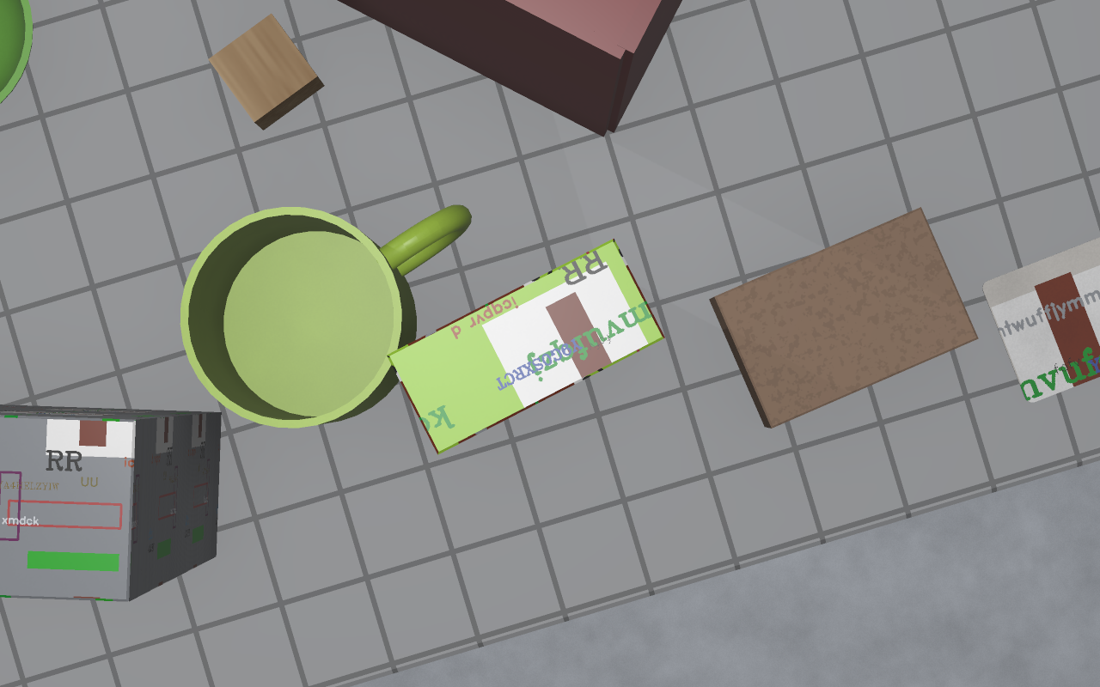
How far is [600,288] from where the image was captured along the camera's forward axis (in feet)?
2.680

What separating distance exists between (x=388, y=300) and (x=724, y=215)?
0.472 ft

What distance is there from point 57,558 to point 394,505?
232 millimetres

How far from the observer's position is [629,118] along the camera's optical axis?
1.011 m

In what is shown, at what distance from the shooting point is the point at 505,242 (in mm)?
1010

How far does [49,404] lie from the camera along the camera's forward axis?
100.9 cm

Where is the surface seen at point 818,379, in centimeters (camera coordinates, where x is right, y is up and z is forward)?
(10.8, -1.5, 97.5)

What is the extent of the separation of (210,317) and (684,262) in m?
0.197

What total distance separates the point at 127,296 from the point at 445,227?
161 millimetres

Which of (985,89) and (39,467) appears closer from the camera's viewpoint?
(39,467)

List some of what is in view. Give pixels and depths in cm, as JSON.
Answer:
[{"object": "block", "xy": [266, 72], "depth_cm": 97.9}]

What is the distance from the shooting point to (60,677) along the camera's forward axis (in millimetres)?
1007

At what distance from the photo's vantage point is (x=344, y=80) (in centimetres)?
101.1

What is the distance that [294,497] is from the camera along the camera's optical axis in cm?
100.8

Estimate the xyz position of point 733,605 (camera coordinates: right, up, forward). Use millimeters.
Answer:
(143, -204, 1890)

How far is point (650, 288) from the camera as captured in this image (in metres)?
1.009

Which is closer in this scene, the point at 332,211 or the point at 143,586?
the point at 143,586

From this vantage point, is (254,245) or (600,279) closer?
(600,279)
